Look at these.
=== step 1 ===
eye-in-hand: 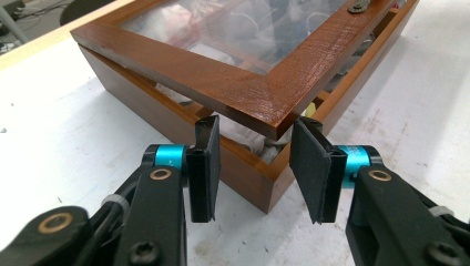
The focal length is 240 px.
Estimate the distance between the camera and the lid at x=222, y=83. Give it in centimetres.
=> 9.9 cm
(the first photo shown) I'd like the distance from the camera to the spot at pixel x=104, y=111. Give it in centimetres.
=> 21.7 cm
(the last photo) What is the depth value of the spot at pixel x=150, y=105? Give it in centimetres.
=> 16.7 cm
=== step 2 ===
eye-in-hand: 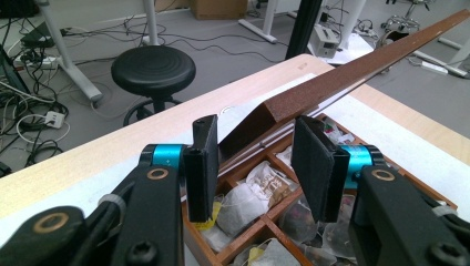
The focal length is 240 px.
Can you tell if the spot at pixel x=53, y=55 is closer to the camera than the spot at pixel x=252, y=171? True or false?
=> False
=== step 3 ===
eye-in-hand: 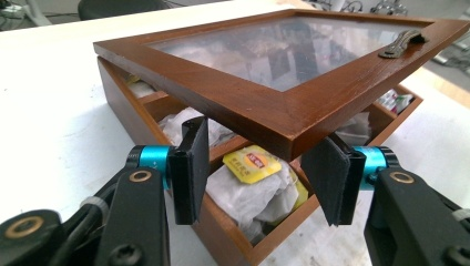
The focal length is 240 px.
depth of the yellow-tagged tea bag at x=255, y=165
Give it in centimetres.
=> 15.2 cm
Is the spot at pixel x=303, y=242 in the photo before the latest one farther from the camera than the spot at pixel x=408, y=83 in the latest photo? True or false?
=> False
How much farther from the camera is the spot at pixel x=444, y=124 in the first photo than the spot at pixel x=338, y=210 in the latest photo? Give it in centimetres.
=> 11.8 cm
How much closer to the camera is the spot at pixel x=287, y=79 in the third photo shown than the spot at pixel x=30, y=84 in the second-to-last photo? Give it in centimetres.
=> 125.2 cm
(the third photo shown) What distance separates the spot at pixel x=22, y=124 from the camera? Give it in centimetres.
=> 19.7 cm
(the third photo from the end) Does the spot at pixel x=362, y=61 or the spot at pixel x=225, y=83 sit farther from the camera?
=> The spot at pixel x=362, y=61
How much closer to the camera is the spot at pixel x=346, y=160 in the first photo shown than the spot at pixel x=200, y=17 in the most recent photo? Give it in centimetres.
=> 35.4 cm
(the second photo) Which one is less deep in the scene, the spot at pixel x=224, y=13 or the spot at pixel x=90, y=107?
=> The spot at pixel x=90, y=107
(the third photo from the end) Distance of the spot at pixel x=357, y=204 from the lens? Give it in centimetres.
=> 7.1 cm
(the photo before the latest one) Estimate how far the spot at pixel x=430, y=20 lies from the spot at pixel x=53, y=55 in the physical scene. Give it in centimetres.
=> 358.1 cm
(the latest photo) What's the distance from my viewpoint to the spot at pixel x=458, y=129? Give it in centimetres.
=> 32.3 cm
